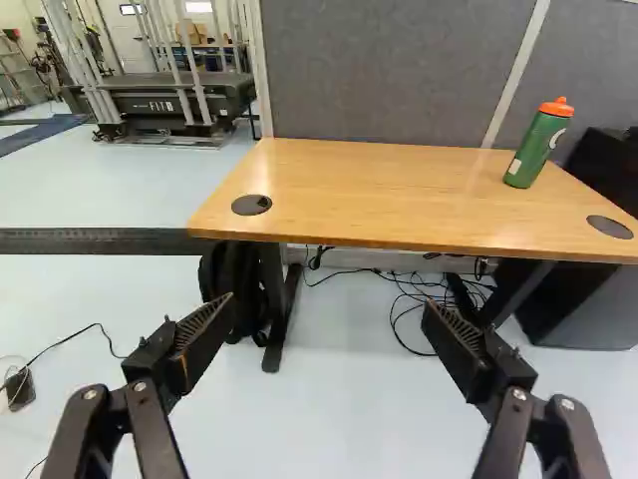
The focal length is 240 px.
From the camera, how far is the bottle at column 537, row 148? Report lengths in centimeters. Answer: 57.9 centimeters, roughly.
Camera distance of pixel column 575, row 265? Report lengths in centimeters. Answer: Maybe 84.2 centimeters.
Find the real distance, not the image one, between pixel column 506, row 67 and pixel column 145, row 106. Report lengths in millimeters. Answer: Best guess: 3218 millimeters.
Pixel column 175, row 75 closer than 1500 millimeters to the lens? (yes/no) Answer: no
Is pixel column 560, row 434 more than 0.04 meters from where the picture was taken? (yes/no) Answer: yes
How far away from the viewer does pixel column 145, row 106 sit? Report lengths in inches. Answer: 98.4 inches.
